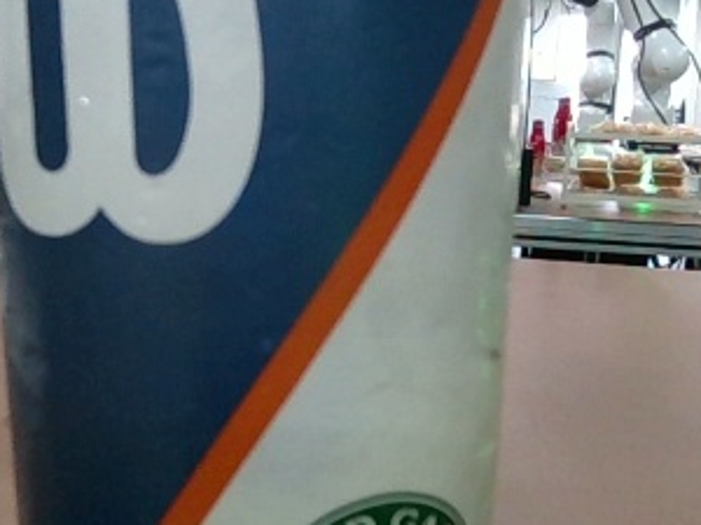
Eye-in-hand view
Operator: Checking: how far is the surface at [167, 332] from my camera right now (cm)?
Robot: 9.4
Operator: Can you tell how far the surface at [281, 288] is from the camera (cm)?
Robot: 9.3
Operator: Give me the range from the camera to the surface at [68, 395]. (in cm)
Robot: 9.9
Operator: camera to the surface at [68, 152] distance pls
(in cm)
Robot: 9.4
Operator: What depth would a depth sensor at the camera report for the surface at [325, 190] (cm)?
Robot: 9.2
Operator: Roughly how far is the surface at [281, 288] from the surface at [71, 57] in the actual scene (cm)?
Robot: 3.2
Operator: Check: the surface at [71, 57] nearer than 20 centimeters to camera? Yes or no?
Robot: yes
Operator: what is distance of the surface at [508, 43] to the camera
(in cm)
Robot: 10.1
